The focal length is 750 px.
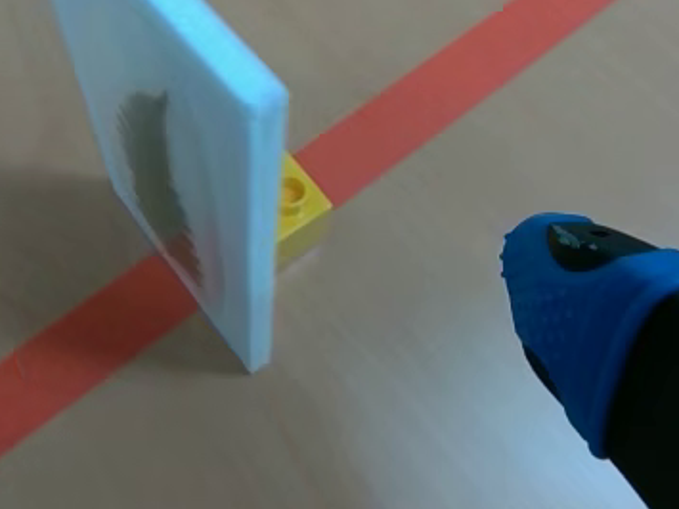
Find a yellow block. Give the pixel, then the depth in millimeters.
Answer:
[299, 198], 187 millimeters

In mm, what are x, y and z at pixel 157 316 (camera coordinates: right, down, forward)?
(-48, 16, 193)

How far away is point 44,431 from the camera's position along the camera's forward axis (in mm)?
181

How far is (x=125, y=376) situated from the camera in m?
0.187

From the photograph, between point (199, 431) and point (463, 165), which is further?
point (463, 165)

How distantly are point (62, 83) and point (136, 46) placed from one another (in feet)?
0.403

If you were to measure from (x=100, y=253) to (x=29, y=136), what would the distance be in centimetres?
4.4

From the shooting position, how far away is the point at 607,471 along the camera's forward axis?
0.189 meters

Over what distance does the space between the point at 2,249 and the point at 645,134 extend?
185 mm

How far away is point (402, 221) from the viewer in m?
0.208

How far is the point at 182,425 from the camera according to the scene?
18.4 cm

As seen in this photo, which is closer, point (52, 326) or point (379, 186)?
point (52, 326)

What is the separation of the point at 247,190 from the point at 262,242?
0.018 meters

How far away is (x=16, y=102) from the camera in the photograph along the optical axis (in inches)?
8.37

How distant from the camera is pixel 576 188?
21.5 centimetres

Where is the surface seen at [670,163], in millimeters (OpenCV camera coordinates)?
(94, -26, 220)

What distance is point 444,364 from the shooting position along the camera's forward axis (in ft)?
0.640

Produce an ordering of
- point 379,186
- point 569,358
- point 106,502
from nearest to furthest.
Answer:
point 569,358 < point 106,502 < point 379,186
